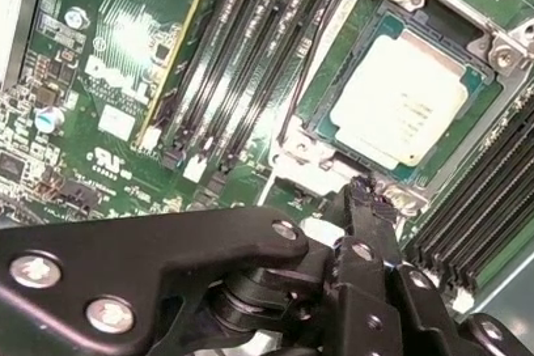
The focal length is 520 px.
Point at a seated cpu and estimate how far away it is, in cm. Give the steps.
Pixel: (409, 92)
Edges: (364, 157), (435, 47)
Apparent span = √((435 − 364)² + (157 − 47)²) = 131 px
Real span ≈ 5.0 cm
Depth = focal length × real span ÷ apparent span = 520 × 5.0 ÷ 131 = 19.8 cm
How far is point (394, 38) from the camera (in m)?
0.187
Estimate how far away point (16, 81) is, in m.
0.206
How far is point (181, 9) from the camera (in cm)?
19.1
